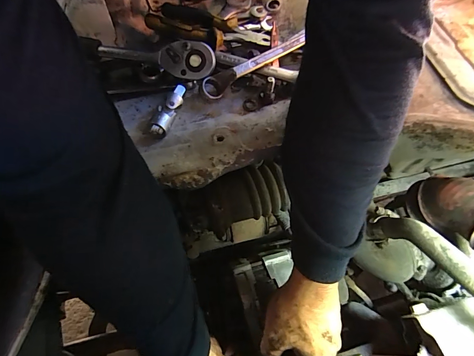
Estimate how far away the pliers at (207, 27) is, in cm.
39.4
